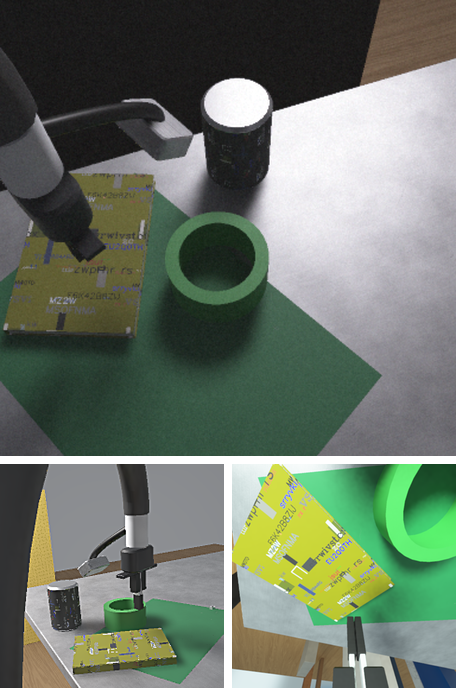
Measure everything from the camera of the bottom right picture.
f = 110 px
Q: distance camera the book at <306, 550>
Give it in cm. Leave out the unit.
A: 14.1
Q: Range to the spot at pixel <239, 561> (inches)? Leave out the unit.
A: 5.9
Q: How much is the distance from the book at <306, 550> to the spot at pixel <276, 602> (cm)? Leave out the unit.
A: 13.6
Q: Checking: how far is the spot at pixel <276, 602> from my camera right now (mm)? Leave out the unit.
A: 214
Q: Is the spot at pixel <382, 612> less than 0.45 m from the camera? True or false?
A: true
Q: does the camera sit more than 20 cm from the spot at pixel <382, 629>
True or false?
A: true
